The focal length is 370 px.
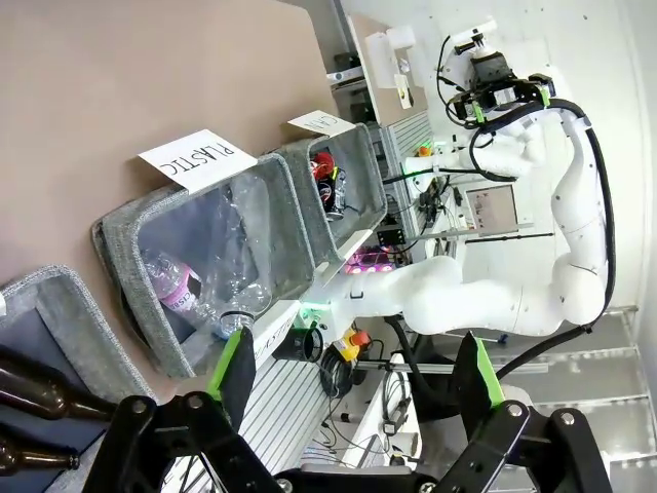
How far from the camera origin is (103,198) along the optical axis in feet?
1.108

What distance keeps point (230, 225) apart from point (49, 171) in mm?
264

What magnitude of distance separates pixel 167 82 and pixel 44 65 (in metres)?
0.166

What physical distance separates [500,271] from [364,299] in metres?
2.673

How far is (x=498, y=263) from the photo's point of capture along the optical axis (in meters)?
3.018

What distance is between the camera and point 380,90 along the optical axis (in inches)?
60.79

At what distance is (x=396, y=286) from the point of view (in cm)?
78.4

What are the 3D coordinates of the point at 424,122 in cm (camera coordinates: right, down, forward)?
(63.0, -79.6, 209.7)

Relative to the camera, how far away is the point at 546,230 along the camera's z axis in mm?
2703

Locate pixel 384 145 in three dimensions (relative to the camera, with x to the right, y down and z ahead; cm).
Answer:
(29.0, -49.3, 161.6)

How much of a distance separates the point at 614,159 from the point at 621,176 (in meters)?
0.148

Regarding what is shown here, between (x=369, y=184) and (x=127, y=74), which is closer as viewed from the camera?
(x=127, y=74)

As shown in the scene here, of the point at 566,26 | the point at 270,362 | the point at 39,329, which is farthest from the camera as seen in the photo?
the point at 566,26

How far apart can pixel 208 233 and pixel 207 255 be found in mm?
29

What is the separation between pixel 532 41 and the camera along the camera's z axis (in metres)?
2.149

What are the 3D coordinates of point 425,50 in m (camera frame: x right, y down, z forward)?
(0.817, -1.580, 2.518)

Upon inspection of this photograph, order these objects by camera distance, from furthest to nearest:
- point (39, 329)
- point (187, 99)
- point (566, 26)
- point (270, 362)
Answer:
point (566, 26) → point (270, 362) → point (187, 99) → point (39, 329)

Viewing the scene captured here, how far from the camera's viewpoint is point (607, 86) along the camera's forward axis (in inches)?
78.71

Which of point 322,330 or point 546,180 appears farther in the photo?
point 546,180

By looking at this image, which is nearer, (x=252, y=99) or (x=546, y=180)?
(x=252, y=99)

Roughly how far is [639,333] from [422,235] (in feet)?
8.797

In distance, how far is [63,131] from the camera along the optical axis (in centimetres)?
29.2

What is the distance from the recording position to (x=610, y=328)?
9.143 ft
